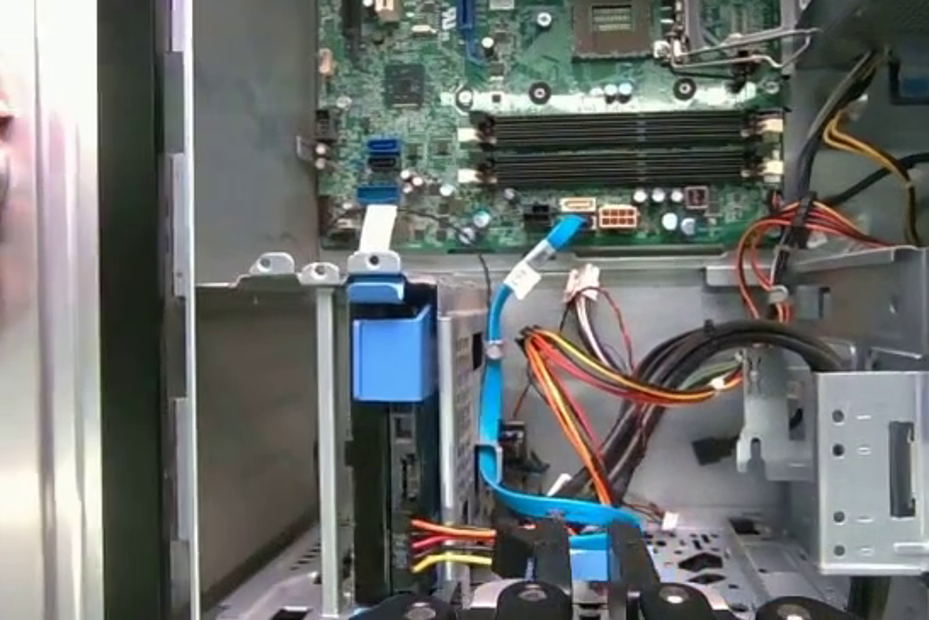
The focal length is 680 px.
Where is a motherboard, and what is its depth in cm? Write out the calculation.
Position in the image: (550, 45)
Edge pixels: (319, 63), (788, 63)
Apparent size = 788 - 319 = 469 px
Physical size ~ 24.5 cm
Distance = focal length * physical size / apparent size = 680 * 24.5 / 469 = 35.5 cm
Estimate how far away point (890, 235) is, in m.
0.35
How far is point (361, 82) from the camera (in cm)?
36.1
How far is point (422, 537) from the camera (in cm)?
21.4
